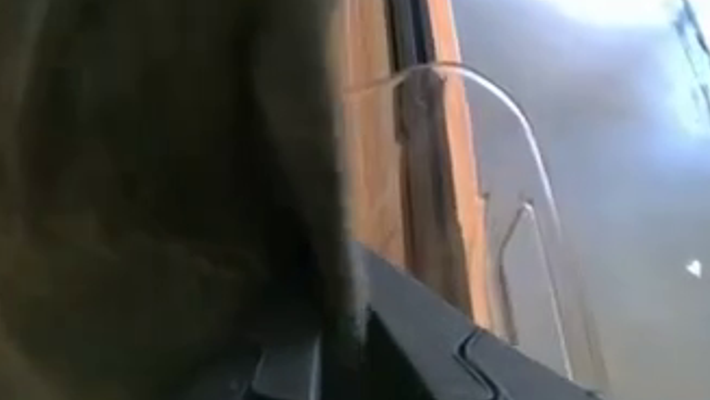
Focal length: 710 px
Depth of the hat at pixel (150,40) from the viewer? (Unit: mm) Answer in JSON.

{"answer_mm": 103}

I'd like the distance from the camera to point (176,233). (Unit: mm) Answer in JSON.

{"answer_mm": 111}

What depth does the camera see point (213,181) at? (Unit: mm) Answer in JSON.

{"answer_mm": 106}

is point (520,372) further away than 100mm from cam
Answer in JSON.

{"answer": false}

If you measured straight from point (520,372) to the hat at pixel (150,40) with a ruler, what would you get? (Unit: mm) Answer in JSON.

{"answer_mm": 70}

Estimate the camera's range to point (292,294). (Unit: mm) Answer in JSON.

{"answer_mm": 84}

